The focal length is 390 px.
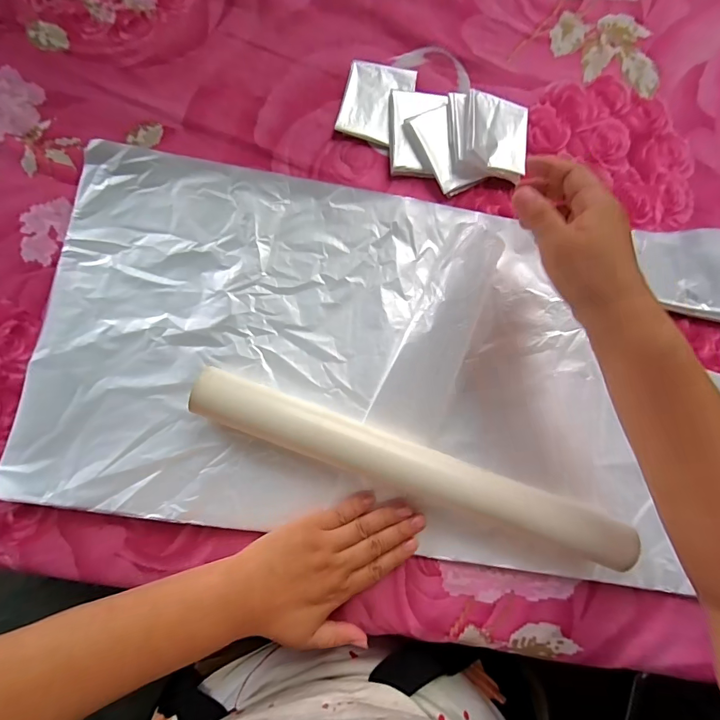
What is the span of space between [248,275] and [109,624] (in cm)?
26.2

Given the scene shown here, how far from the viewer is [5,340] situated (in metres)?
0.33

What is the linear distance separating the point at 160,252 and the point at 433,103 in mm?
294

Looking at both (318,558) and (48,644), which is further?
(318,558)

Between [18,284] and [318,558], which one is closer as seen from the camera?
[318,558]

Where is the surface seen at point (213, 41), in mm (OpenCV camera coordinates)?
(-145, -315, 387)

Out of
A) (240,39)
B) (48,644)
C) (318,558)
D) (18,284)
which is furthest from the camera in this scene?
(240,39)

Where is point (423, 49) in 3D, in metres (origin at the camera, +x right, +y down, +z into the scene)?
(0.064, -0.313, 0.395)

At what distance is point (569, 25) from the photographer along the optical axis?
0.41 metres

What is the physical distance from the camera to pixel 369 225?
35.8cm

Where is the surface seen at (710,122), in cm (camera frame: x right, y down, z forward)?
(36.2, -24.5, 40.4)

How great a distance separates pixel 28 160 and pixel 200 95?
16.6 cm

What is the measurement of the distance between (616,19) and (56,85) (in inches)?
22.47

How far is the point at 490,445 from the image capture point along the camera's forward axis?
341mm

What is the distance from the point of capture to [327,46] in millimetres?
390

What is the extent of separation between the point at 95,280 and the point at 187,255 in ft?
0.26

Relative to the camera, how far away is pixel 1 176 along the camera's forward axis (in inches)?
13.83

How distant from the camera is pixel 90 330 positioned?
32.9cm

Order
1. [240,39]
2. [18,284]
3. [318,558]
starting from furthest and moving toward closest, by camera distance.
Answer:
[240,39] → [18,284] → [318,558]

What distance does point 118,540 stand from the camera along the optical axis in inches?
12.47

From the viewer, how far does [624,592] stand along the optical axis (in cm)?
33.0

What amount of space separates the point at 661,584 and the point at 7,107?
711mm

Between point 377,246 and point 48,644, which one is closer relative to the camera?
point 48,644
